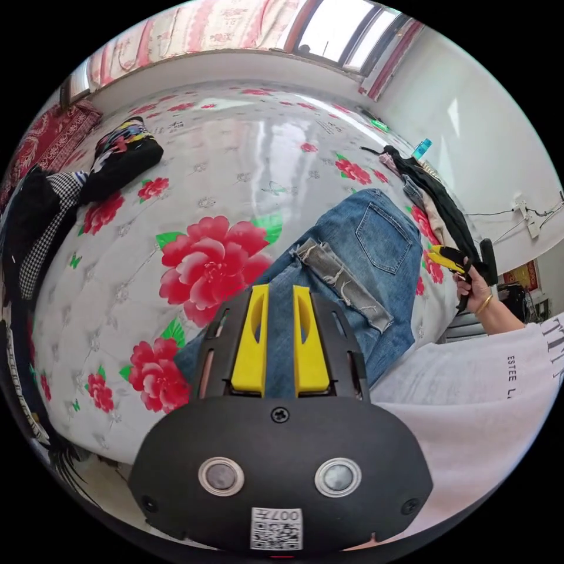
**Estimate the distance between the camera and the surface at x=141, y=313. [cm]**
23.3 centimeters

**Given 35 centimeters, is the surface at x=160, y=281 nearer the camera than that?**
yes

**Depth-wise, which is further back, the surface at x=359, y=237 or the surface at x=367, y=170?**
the surface at x=367, y=170

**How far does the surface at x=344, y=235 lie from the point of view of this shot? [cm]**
33.6 centimeters

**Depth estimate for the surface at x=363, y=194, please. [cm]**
40.1 centimeters

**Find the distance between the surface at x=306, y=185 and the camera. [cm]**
41.1 centimeters

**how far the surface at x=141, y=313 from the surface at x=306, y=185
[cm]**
49.4 centimeters

